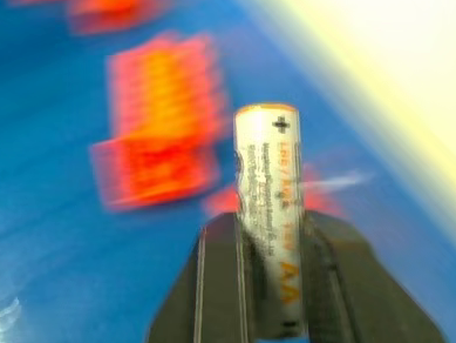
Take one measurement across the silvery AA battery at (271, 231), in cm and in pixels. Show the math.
Real size ≈ 4.7 cm
Opposite edges: (265, 103), (277, 337)
Size in the image = √((277 - 265)² + (337 - 103)²) = 234 px
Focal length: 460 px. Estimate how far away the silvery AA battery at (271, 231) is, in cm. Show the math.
Distance from the camera = focal length · real size / size in the image = 460 · 4.7 / 234 = 9.2 cm
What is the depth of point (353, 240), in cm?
7.8
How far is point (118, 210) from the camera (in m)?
0.193
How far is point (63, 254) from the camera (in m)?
0.186
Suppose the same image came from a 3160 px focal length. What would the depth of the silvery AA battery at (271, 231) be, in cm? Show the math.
Distance from the camera = focal length · real size / size in the image = 3160 · 4.7 / 234 = 63.5 cm
